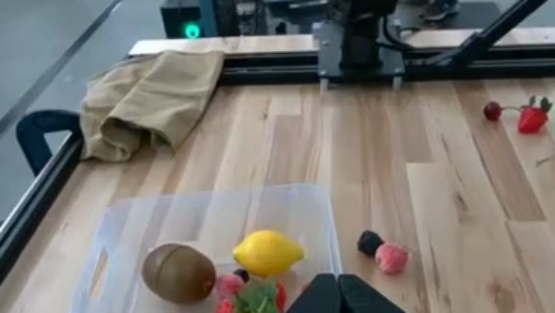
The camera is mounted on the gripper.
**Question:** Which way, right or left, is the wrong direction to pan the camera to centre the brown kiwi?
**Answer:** right

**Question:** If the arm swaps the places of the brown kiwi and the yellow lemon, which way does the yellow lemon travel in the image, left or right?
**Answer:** left

